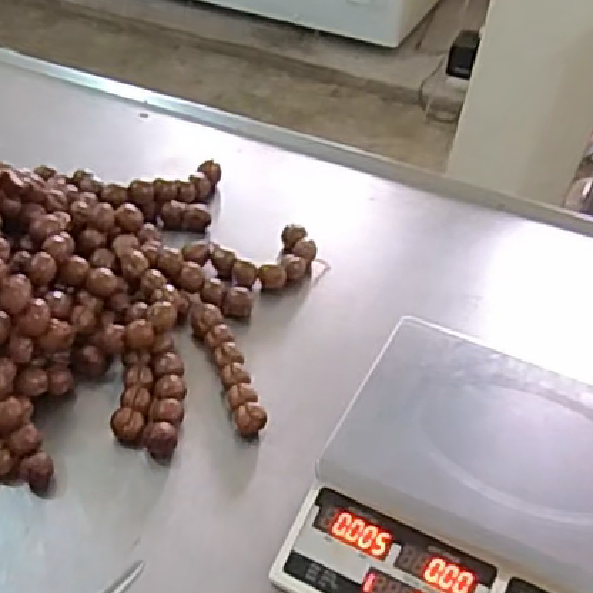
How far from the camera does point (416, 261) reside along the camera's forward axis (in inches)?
46.64

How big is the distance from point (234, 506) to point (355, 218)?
1.860 ft

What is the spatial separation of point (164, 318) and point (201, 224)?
9.99 inches

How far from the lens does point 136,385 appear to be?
0.889 metres

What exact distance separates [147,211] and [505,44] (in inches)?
53.13

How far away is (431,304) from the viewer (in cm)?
113.0

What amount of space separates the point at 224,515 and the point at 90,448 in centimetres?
17.5

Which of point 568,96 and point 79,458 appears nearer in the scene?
point 79,458

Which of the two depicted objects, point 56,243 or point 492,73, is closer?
point 56,243

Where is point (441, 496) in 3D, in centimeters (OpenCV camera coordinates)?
(12.5, 17.8, 72.7)

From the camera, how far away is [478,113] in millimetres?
2273

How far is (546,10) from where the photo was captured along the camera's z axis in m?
2.066

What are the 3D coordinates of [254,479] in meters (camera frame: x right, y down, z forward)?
(-0.046, 0.198, 0.863)

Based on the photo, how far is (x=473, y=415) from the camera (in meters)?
0.811

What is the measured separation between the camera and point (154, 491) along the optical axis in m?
0.825

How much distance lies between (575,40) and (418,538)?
1649 millimetres

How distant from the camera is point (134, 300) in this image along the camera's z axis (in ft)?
3.248

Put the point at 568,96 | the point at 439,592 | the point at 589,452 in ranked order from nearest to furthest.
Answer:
the point at 439,592 → the point at 589,452 → the point at 568,96

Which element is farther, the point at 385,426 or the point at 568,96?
the point at 568,96

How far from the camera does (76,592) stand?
0.727 meters

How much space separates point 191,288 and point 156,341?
0.343 feet

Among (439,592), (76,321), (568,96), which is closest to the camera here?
(439,592)

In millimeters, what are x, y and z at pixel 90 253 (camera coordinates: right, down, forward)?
(-262, -54, 1012)
